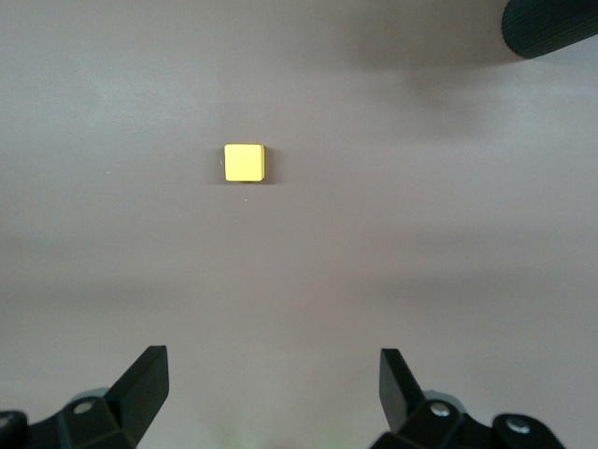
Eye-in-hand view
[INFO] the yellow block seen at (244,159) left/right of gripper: left
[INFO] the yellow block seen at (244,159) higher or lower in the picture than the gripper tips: higher
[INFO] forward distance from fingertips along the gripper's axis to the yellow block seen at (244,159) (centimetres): 35.0
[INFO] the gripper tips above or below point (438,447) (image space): above
